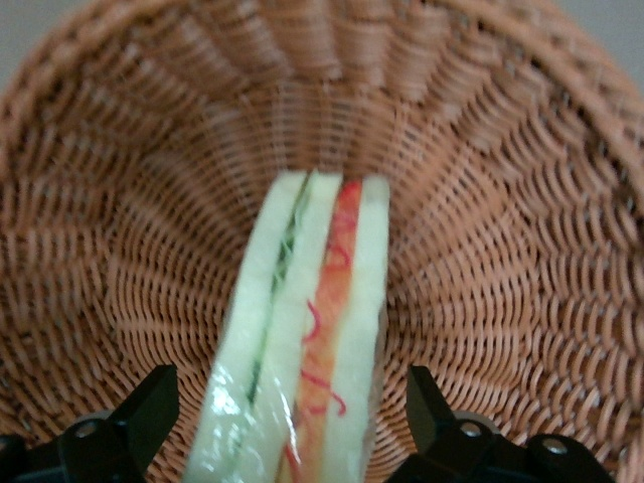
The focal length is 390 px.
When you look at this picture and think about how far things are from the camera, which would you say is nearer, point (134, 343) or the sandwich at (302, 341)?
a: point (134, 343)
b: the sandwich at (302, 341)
b
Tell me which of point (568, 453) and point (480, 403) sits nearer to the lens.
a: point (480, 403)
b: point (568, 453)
b
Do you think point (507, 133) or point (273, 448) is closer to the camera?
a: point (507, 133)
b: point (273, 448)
b
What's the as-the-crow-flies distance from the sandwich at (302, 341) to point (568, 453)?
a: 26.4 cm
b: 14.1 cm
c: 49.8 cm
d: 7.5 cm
d
